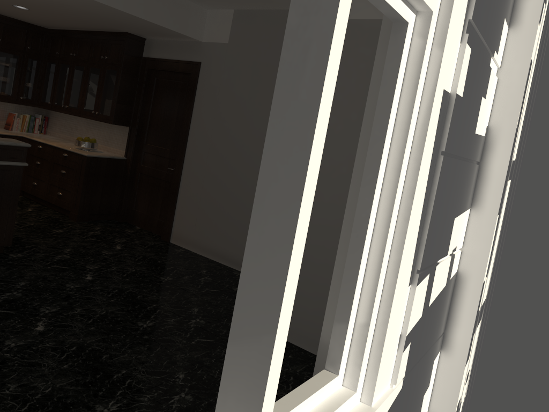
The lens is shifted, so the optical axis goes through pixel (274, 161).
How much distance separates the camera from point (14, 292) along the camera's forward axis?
376cm

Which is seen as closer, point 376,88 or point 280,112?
point 280,112

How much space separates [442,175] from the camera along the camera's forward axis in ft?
6.91

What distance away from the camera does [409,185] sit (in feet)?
6.25

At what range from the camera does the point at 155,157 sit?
21.3 ft

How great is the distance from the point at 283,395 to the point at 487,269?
149 centimetres

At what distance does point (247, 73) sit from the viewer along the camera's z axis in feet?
18.1

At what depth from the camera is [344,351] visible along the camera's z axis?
74.6 inches

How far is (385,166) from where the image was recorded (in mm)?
1887

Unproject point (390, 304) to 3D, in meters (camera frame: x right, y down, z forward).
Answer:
(0.47, 0.58, 1.92)

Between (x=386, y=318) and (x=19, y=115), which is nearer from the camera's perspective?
(x=386, y=318)

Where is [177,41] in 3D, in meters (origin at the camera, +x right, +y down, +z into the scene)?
(-1.28, -1.58, 6.24)

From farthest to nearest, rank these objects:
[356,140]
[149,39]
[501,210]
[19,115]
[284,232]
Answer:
1. [19,115]
2. [149,39]
3. [356,140]
4. [501,210]
5. [284,232]

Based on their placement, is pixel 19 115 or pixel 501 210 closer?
pixel 501 210

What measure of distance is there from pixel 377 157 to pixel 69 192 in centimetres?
556

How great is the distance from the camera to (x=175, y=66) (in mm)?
6224

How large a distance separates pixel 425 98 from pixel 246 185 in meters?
3.70

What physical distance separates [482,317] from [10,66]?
7102 mm

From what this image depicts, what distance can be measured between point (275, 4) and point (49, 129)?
15.7 ft

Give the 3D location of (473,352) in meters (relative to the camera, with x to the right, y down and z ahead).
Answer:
(1.32, 1.27, 3.13)

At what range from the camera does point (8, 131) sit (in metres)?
7.28

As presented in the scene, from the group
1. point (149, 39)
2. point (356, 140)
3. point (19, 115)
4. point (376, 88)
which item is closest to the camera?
point (376, 88)

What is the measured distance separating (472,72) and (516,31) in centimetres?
86
